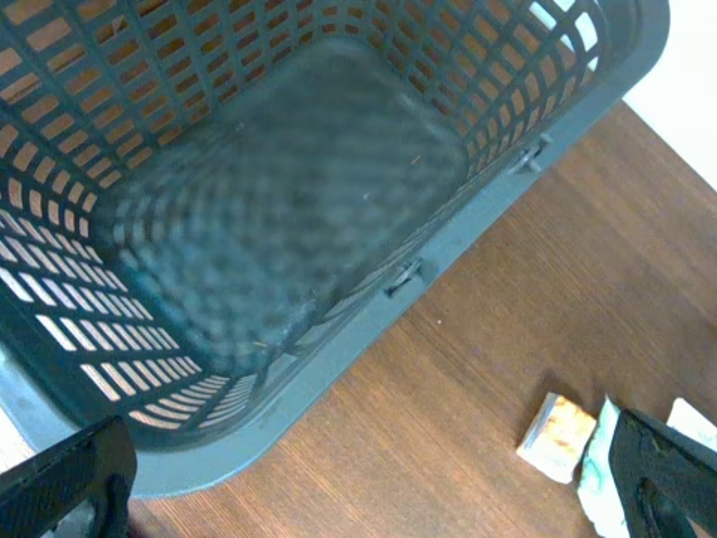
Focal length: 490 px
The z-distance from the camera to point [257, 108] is 52 centimetres.
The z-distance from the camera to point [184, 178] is 49 centimetres.
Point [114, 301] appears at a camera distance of 38 centimetres.
